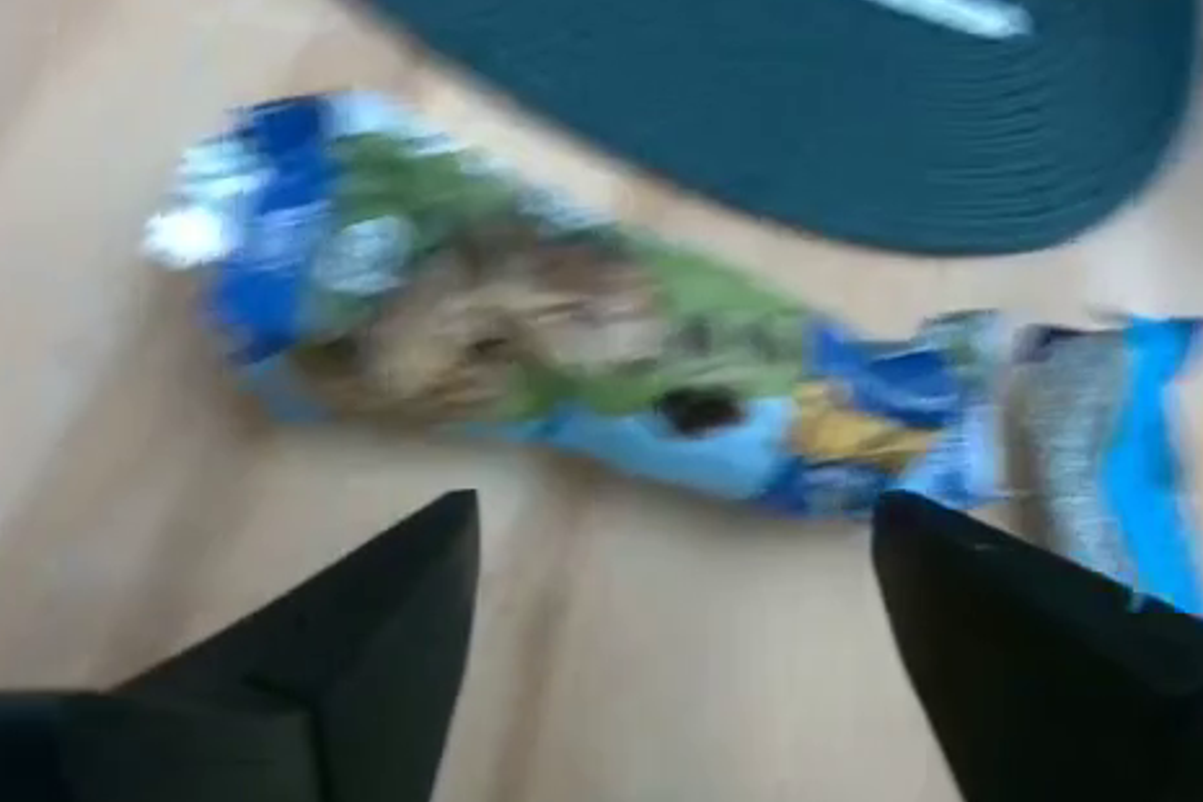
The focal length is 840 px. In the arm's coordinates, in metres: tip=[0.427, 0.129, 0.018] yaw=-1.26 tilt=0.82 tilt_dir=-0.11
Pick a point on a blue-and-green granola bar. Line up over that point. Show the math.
Blue-and-green granola bar: pixel (596, 373)
Spot straight below the gripper: (629, 541)
Error right in the picture ≈ -0.018 m
Error up in the picture ≈ 0.013 m
Picture right, in the arm's axes = (cos(yaw), sin(yaw)) = (cos(-1.26), sin(-1.26)) = (0.306, -0.952)
Picture up, in the arm's axes = (-sin(yaw), cos(yaw)) = (0.952, 0.306)
Move = error right × picture right + error up × picture up = -0.018 × (0.306, -0.952) + 0.013 × (0.952, 0.306) = (0.007, 0.021) m
New position = tip + move = (0.427, 0.129) + (0.007, 0.021) = (0.434, 0.150) m
Distance to move = √(0.007² + 0.021²) = 0.022 m
Lined up already (within 0.02 m)? 0.022 ≥ 0.02, so no
